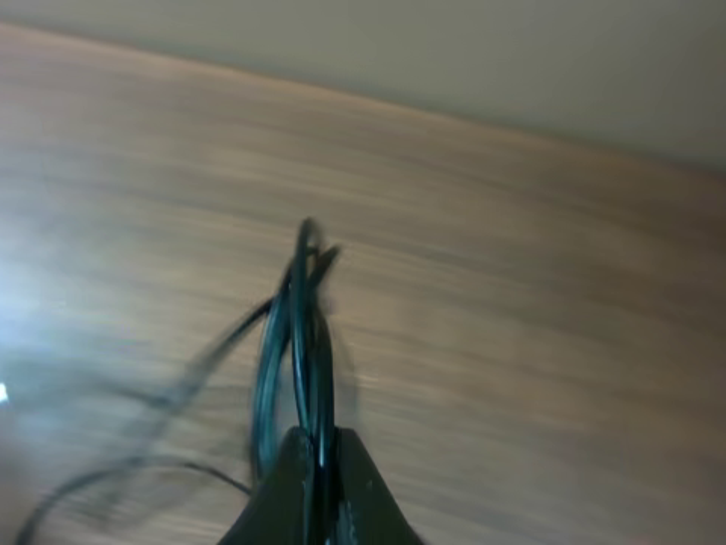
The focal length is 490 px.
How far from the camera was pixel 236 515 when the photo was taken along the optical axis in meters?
0.36

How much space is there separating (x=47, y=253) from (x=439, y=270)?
38.4 cm

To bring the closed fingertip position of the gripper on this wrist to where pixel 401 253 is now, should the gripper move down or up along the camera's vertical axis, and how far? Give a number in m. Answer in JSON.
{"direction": "up", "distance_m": 0.054}

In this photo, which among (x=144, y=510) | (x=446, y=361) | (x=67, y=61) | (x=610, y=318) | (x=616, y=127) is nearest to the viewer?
(x=144, y=510)

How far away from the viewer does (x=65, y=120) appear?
20.85 inches

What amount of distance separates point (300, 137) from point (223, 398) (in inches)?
12.78

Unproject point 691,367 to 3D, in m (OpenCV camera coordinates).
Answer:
(0.324, 0.094, 0.509)

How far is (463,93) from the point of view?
642 mm

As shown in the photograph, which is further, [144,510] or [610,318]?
[610,318]

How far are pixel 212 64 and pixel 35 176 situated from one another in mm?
265

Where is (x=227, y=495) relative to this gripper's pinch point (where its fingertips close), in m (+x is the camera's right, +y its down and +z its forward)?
(-0.096, 0.135, 0.270)

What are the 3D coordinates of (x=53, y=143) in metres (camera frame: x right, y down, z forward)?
(-0.340, -0.142, 0.509)

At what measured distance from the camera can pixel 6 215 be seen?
0.45 meters

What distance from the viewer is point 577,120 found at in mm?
660

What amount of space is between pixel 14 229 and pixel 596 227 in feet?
2.05

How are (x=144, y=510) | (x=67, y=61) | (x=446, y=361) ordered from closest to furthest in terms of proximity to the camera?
1. (x=144, y=510)
2. (x=446, y=361)
3. (x=67, y=61)

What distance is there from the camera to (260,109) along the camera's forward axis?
595 millimetres

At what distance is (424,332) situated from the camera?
473 millimetres

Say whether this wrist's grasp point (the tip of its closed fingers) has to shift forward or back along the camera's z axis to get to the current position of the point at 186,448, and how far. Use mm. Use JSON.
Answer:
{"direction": "forward", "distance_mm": 282}

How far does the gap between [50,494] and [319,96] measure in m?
0.51

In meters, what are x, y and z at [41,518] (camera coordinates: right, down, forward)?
(-0.231, 0.177, 0.332)

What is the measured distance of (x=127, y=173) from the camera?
507 millimetres

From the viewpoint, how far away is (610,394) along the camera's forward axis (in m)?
0.48

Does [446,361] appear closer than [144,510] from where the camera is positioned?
No

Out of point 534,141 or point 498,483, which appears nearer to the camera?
point 498,483

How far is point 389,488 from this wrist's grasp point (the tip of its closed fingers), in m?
0.33

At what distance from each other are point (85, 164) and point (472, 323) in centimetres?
43.7
